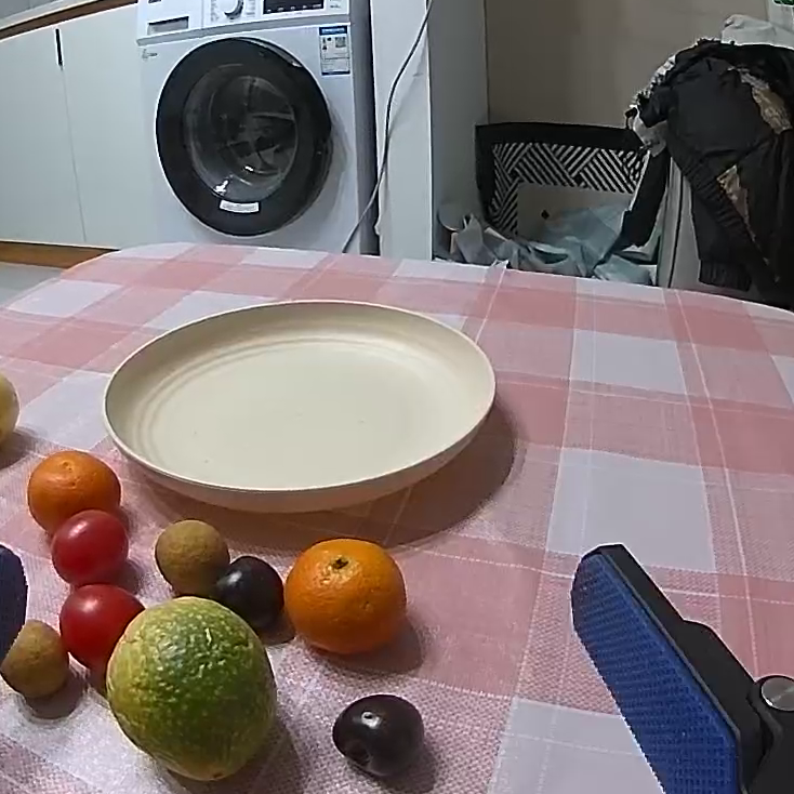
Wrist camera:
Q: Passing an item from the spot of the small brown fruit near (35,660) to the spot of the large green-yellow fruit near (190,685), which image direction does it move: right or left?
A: right
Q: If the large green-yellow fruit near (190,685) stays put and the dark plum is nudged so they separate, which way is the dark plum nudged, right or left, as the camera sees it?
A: right
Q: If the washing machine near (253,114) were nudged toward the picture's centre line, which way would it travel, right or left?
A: right
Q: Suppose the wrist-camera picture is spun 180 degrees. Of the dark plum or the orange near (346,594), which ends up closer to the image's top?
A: the dark plum
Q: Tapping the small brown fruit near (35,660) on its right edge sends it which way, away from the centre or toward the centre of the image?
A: away from the centre
